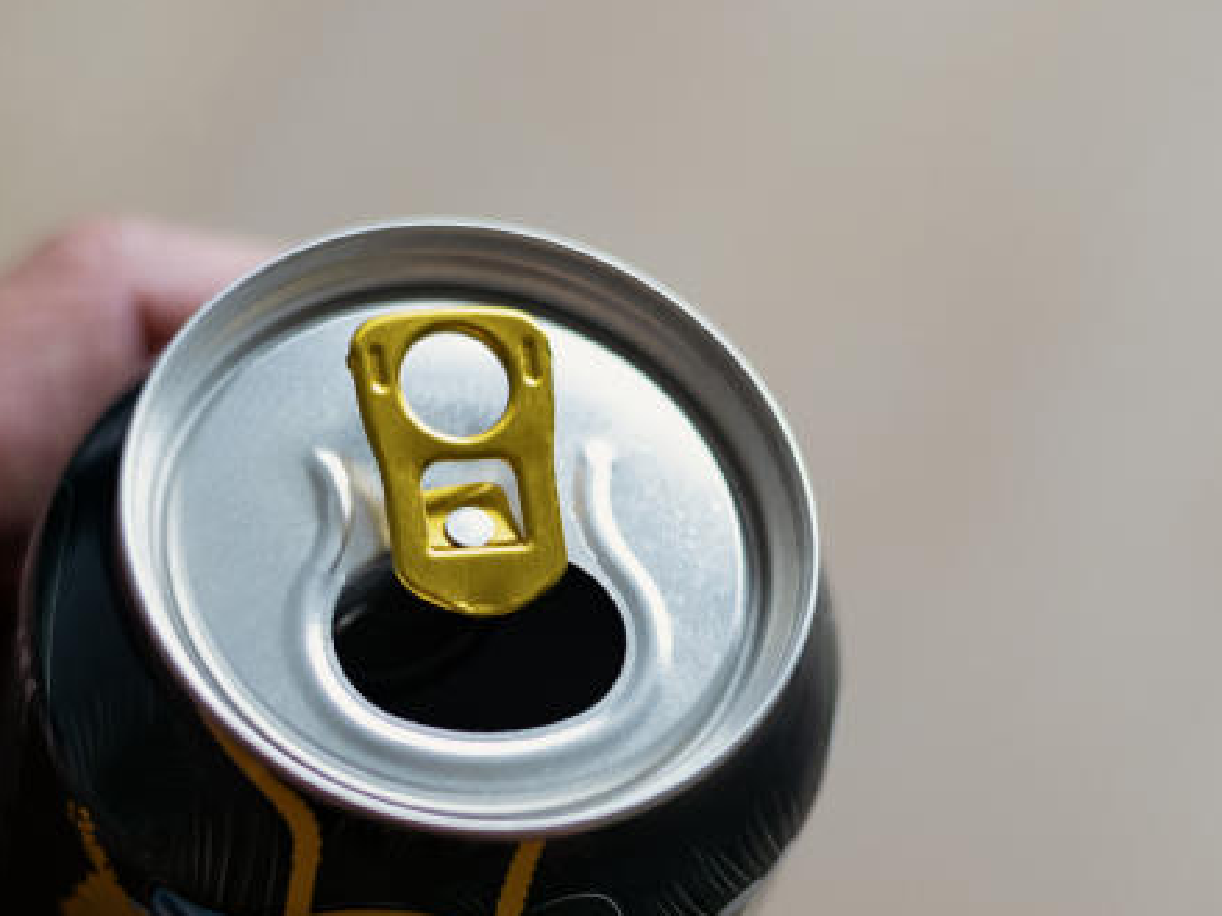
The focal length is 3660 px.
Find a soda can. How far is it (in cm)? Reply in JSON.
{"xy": [407, 664], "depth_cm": 29.6}
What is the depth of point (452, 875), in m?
0.275
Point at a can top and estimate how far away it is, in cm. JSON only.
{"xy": [324, 527], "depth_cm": 28.4}
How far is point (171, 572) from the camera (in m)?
0.280
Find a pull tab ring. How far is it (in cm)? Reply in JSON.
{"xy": [466, 513], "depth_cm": 28.9}
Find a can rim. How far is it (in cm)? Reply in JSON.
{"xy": [257, 725], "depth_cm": 27.2}
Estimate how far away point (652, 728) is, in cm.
27.9
